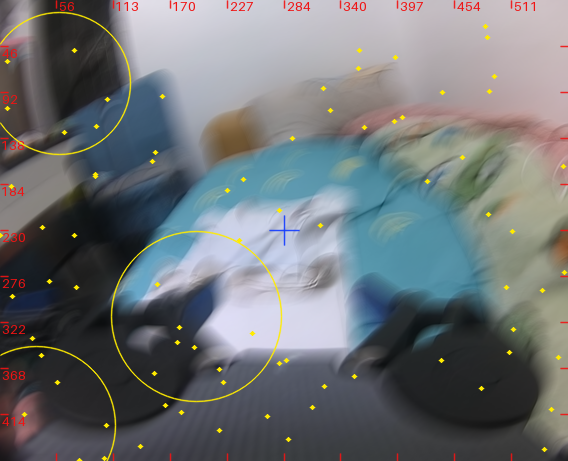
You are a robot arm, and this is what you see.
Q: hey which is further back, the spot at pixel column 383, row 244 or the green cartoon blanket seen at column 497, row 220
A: Checking the spot at pixel column 383, row 244 against the green cartoon blanket seen at column 497, row 220, the farther from the camera turns out to be the spot at pixel column 383, row 244.
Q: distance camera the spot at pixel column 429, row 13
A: The spot at pixel column 429, row 13 sits 76.2 centimeters from the camera.
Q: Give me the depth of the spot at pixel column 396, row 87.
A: The camera is separated from the spot at pixel column 396, row 87 by 114.9 centimeters.
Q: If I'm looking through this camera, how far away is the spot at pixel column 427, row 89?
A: Along the camera's viewing axis, the spot at pixel column 427, row 89 is 105.6 centimeters out.
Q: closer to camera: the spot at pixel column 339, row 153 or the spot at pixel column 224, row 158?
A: In this photo, of the spot at pixel column 339, row 153 and the spot at pixel column 224, row 158, the one closer to the camera is the spot at pixel column 339, row 153.
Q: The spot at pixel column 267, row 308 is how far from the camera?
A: In camera coordinates, the spot at pixel column 267, row 308 has a depth of 31.1 centimeters.
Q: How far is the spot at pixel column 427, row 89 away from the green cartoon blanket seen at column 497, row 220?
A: The straight-line distance between the spot at pixel column 427, row 89 and the green cartoon blanket seen at column 497, row 220 is 107.9 centimeters.
